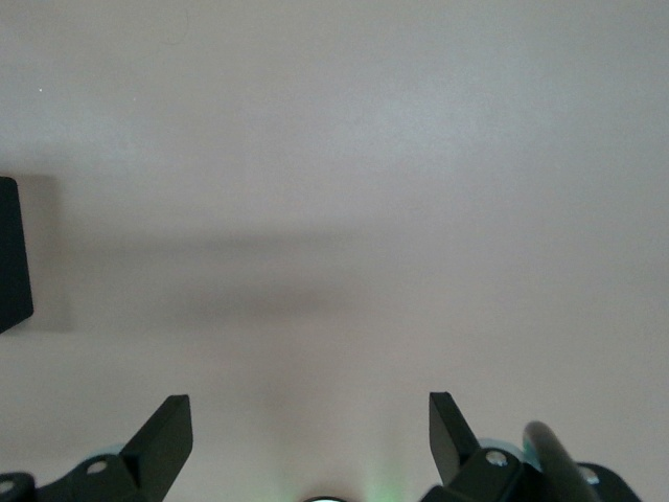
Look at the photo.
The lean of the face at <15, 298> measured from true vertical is 4 degrees.
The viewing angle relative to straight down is 12 degrees.
